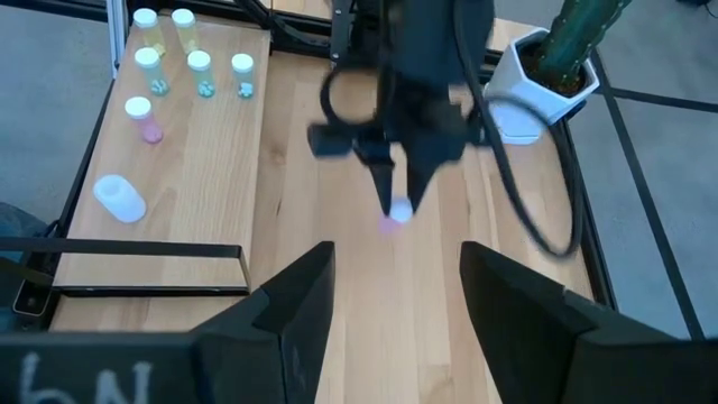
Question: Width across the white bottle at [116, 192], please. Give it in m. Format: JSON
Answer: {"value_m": 0.035}

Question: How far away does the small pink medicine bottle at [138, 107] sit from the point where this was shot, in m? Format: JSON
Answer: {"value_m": 0.406}

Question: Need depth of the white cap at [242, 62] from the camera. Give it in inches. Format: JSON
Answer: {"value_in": 19.0}

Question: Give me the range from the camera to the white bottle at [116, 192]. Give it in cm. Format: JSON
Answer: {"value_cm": 36.3}

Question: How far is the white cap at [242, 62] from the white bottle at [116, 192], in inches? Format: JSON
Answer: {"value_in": 9.1}

